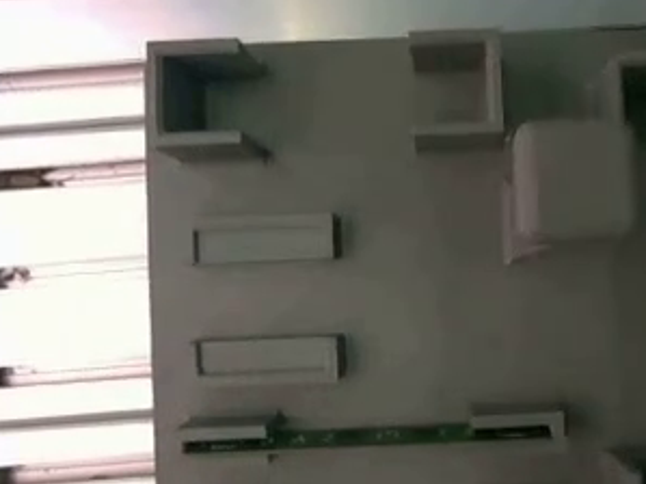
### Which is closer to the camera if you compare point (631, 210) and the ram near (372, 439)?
point (631, 210)

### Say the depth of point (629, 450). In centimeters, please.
32 centimeters

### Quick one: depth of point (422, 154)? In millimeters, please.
338 millimeters

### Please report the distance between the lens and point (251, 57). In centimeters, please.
33 centimeters

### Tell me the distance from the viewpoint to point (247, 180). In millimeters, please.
347 millimeters

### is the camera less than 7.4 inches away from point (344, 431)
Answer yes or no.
no

